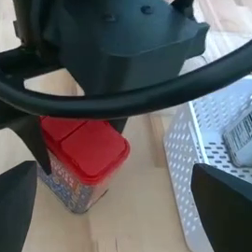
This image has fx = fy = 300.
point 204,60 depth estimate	0.420 m
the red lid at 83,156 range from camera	0.209 m
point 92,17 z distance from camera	0.125 m
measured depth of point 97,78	0.121 m
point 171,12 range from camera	0.135 m
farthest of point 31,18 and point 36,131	point 36,131
